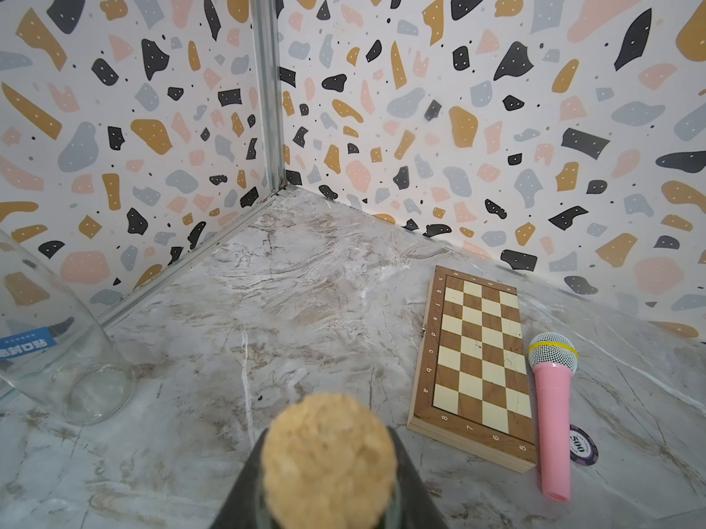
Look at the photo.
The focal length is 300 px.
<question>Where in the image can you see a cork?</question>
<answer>(x=328, y=452)</answer>
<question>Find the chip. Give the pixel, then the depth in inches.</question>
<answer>(x=584, y=446), 13.5 inches</answer>
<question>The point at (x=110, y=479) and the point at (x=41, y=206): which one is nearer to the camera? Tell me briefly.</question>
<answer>Looks like the point at (x=110, y=479).</answer>
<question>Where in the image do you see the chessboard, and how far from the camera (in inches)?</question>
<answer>(x=473, y=362), 14.3 inches</answer>
